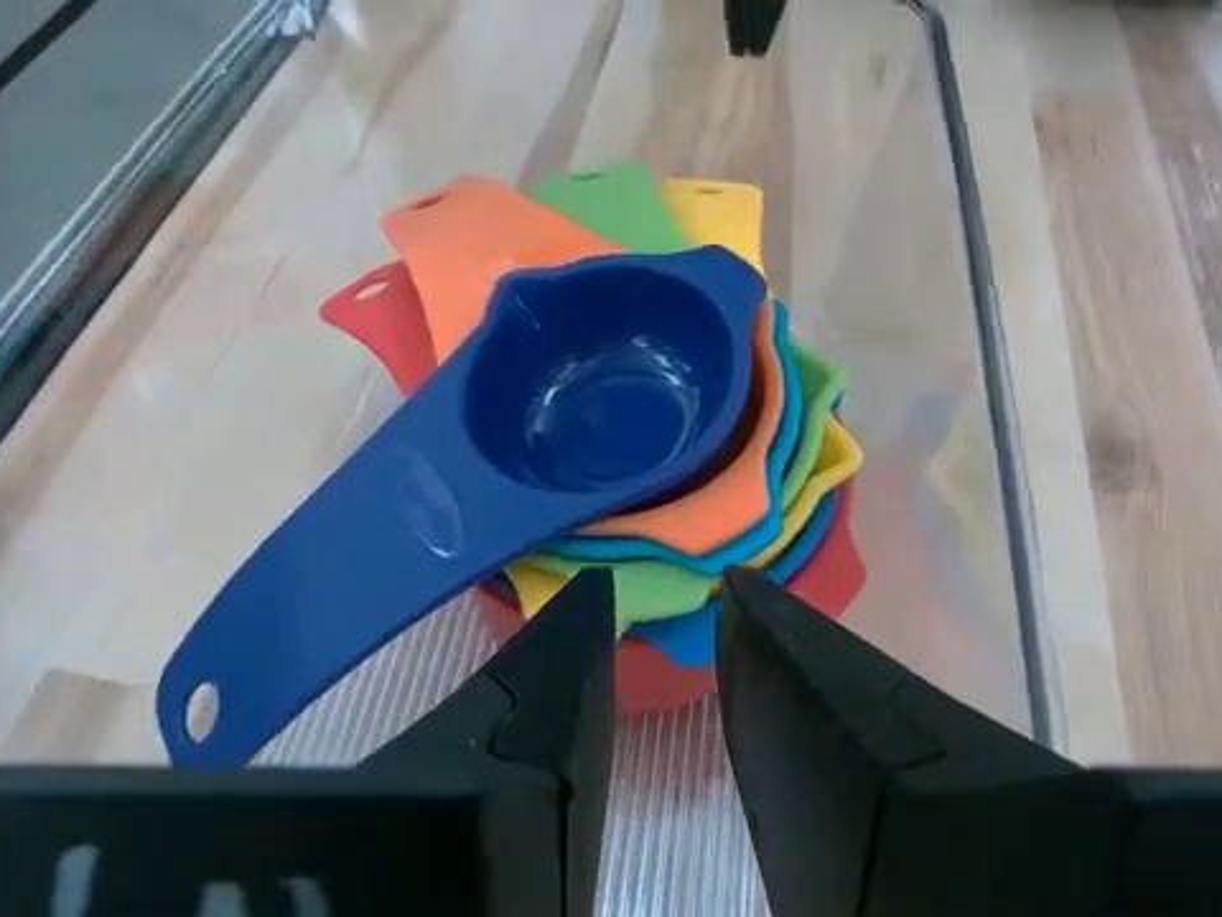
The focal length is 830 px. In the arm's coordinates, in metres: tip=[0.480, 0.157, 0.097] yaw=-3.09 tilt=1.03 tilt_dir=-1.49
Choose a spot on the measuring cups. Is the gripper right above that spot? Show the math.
Measuring cups: pixel (607, 447)
Going straight down, the gripper lands at: (661, 818)
Gap right in the picture: about -0.010 m
Gap up in the picture: about 0.048 m
Picture right, in the arm's axes = (cos(yaw), sin(yaw)) = (cos(-3.09), sin(-3.09)) = (-0.999, -0.052)
Picture up, in the arm's axes = (-sin(yaw), cos(yaw)) = (0.052, -0.999)
Move = gap right * picture right + gap up * picture up = -0.010 * (-0.999, -0.052) + 0.048 * (0.052, -0.999) = (0.012, -0.047) m
Goal = tip + move = (0.480, 0.157) + (0.012, -0.047) = (0.492, 0.110) m
Distance to move = sqrt(0.012^2 + (-0.047)^2) = 0.049 m
Lined up (within 0.02 m)? 0.049 >= 0.02, so no
